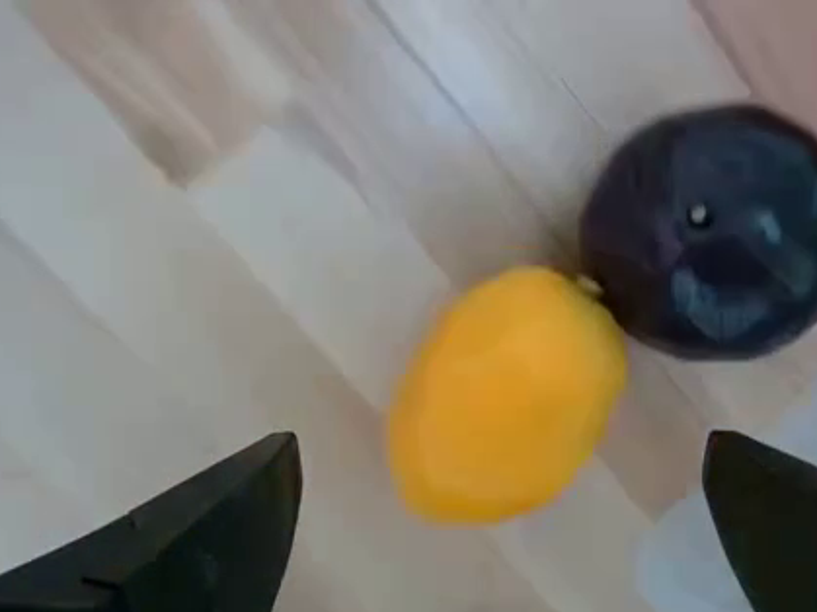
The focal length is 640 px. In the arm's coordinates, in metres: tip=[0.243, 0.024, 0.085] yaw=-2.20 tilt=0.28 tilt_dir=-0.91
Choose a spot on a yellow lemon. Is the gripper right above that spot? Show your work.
Yellow lemon: at (517, 373)
Going straight down, the gripper lands at: (471, 415)
Offset right in the image ≈ 0.011 m
Offset up in the image ≈ 0.010 m
Image right, in the arm's axes = (cos(yaw), sin(yaw)) = (cos(-2.20), sin(-2.20)) = (-0.589, -0.808)
Image up, in the arm's axes = (-sin(yaw), cos(yaw)) = (0.808, -0.589)
Move = offset right × image right + offset up × image up = 0.011 × (-0.589, -0.808) + 0.010 × (0.808, -0.589) = (0.002, -0.015) m
New position = tip + move = (0.243, 0.024) + (0.002, -0.015) = (0.245, 0.009) m
Distance to move = √(0.002² + (-0.015)²) = 0.015 m
Lined up (within 0.02 m)? 0.015 < 0.02, so yes
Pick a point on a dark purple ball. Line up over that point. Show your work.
Dark purple ball: at (716, 225)
Going straight down, the gripper lands at: (471, 415)
Offset right in the image ≈ 0.057 m
Offset up in the image ≈ 0.045 m
Image right, in the arm's axes = (cos(yaw), sin(yaw)) = (cos(-2.20), sin(-2.20)) = (-0.589, -0.808)
Image up, in the arm's axes = (-sin(yaw), cos(yaw)) = (0.808, -0.589)
Move = offset right × image right + offset up × image up = 0.057 × (-0.589, -0.808) + 0.045 × (0.808, -0.589) = (0.003, -0.073) m
New position = tip + move = (0.243, 0.024) + (0.003, -0.073) = (0.246, -0.049) m
Distance to move = √(0.003² + (-0.073)²) = 0.073 m
Lined up to begin with (within 0.02 m)? 0.073 ≥ 0.02, so no
